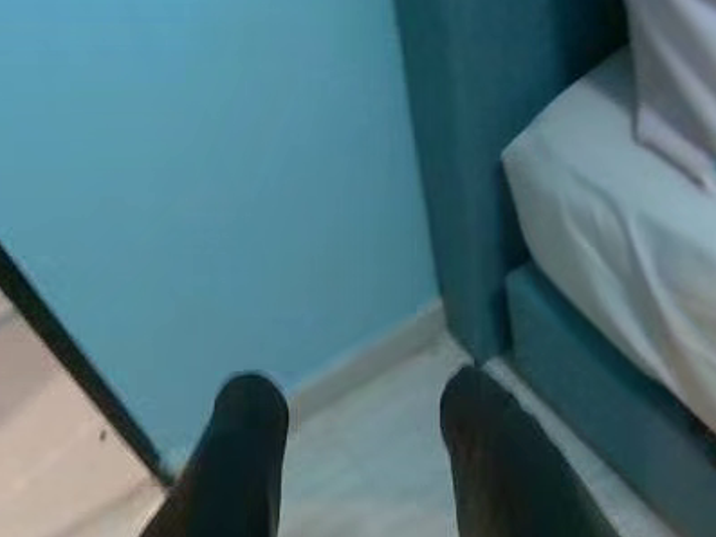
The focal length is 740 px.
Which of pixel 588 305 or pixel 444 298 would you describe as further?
pixel 444 298

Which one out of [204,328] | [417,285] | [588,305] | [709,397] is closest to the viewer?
[709,397]

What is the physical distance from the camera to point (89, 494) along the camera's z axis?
972 millimetres

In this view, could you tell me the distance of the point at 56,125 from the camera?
59.0 cm

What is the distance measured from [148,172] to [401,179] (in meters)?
0.299

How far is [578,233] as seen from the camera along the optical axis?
0.649 m

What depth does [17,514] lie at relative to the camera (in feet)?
3.177

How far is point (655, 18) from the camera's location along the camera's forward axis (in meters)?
0.562

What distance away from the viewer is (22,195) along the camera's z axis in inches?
24.09

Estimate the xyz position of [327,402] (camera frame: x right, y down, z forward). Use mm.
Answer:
(-42, 181, 994)

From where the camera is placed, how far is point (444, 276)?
93.1 cm

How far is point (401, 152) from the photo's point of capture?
81.5 cm

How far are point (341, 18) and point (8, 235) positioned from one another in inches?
13.94

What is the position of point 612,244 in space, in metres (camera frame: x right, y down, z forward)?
(0.206, -0.020, 0.615)

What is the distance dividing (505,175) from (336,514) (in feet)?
1.509

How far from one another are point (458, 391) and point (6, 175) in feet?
1.927

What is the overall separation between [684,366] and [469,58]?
0.312 meters

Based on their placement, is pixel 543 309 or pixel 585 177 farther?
pixel 543 309

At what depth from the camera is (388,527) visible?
880 millimetres

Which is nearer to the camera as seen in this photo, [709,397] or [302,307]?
[709,397]

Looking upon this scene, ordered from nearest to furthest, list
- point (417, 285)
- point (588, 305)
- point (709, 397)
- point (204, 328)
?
point (709, 397)
point (588, 305)
point (204, 328)
point (417, 285)

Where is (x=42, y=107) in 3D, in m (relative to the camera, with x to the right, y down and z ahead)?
(-0.252, -0.129, 0.575)

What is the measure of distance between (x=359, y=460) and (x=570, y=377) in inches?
11.50
